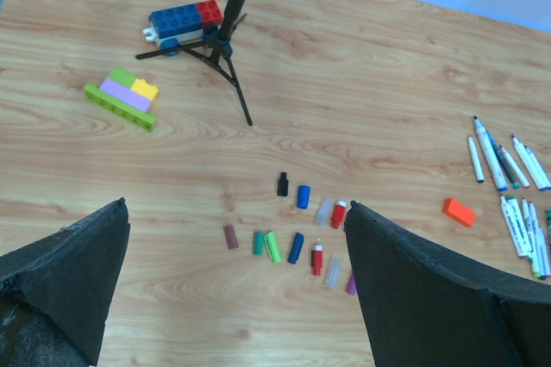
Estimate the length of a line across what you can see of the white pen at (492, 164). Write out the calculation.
Actual size ≈ 13.9 cm
Edge pixels: (474, 116), (503, 191)
Size in the image = √((503 − 474)² + (191 − 116)²) = 80 px
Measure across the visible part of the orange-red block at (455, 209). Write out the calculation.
Actual size ≈ 5.7 cm
Edge pixels: (444, 202), (474, 222)
Size in the image = √((474 − 444)² + (222 − 202)²) = 36 px
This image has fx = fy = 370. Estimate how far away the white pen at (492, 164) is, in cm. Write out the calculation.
Depth = focal length × actual size / size in the image = 370 × 13.9 / 80 = 64.3 cm
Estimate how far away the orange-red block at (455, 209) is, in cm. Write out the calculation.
Depth = focal length × actual size / size in the image = 370 × 5.7 / 36 = 58.6 cm
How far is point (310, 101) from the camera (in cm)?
58.6
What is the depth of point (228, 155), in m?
0.524
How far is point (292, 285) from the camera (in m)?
0.496
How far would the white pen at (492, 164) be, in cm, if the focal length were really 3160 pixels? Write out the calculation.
Depth = focal length × actual size / size in the image = 3160 × 13.9 / 80 = 549.0 cm
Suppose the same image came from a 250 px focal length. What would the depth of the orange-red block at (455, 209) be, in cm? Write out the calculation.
Depth = focal length × actual size / size in the image = 250 × 5.7 / 36 = 39.6 cm
